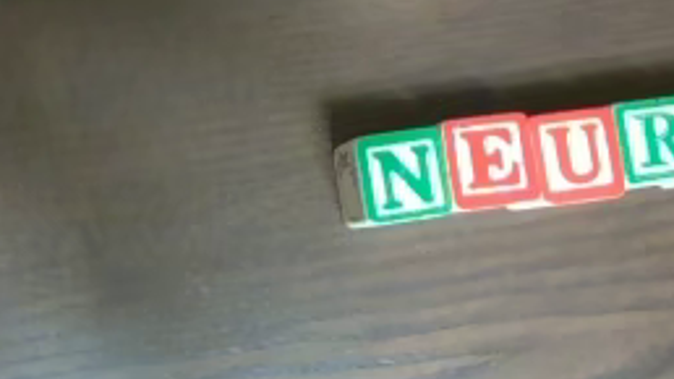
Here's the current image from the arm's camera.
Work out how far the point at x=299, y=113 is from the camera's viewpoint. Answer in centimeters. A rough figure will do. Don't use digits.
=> Thirty-one centimetres
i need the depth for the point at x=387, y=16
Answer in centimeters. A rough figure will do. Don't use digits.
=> Thirty-two centimetres
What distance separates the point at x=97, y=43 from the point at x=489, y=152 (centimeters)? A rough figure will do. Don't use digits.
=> Fourteen centimetres
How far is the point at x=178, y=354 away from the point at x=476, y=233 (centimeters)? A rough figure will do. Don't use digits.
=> Twelve centimetres
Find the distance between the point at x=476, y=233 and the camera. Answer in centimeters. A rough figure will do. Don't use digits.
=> Thirty-two centimetres
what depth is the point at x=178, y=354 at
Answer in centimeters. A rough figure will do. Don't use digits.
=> Twenty-nine centimetres
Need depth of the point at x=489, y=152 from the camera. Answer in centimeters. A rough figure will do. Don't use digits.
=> Twenty-nine centimetres
